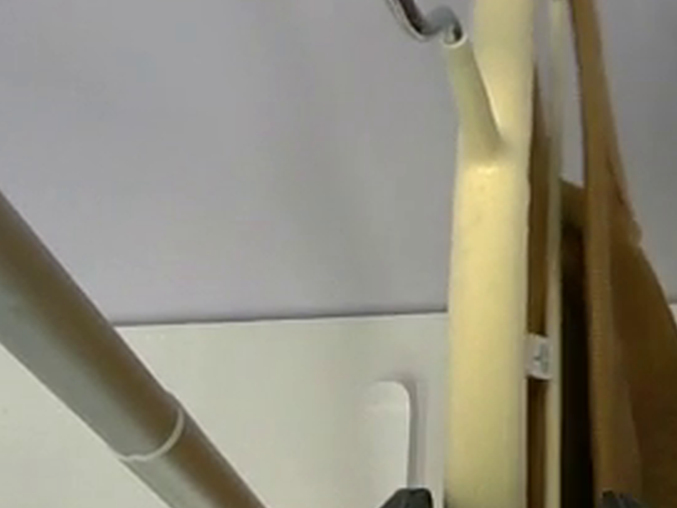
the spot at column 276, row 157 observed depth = 22.3 inches.
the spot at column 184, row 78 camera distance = 20.6 inches.
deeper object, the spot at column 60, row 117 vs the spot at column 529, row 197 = The spot at column 60, row 117.
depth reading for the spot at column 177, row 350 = 28.3 inches.
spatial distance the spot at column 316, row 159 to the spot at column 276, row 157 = 0.9 inches.
